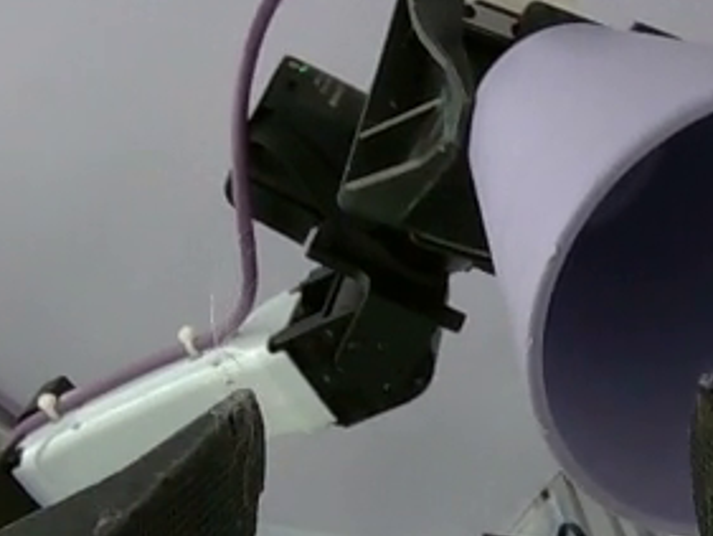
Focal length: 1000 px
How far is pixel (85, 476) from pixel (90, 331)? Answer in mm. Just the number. 352
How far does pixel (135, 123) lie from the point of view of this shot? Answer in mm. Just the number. 814
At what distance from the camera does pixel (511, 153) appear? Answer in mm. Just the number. 188
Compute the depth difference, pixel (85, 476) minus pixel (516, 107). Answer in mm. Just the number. 330
